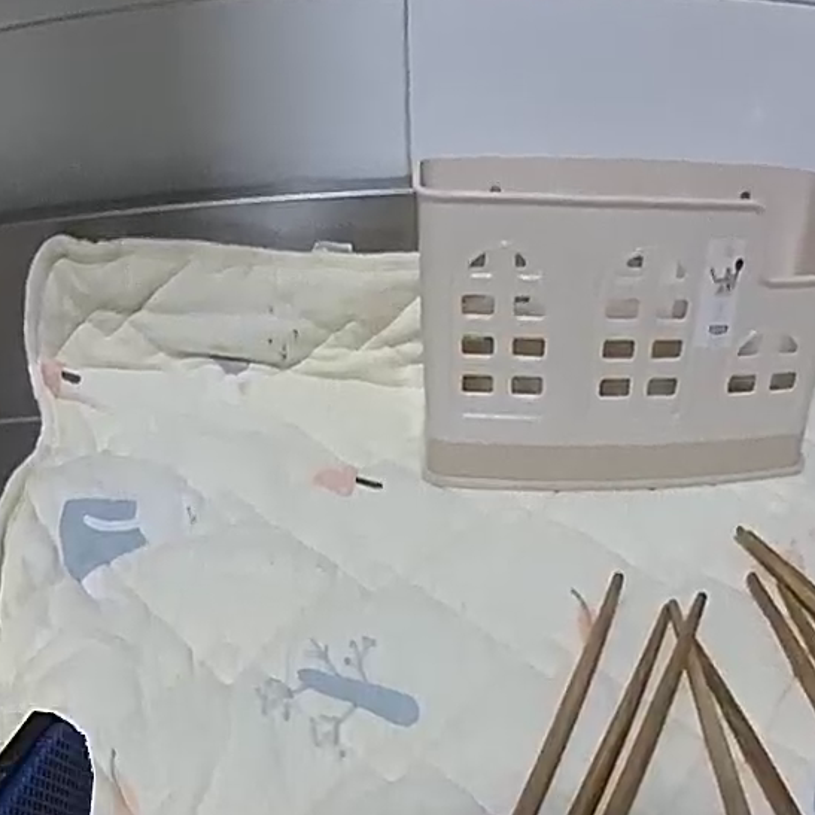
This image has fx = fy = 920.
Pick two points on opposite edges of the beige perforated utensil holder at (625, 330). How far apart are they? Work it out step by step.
True span ≈ 15.5 cm
Opposite edges: (626, 161), (626, 487)
Apparent span = 487 - 161 = 326 px
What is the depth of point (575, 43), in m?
0.455
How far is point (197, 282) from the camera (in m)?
0.451
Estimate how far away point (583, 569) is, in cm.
38.4
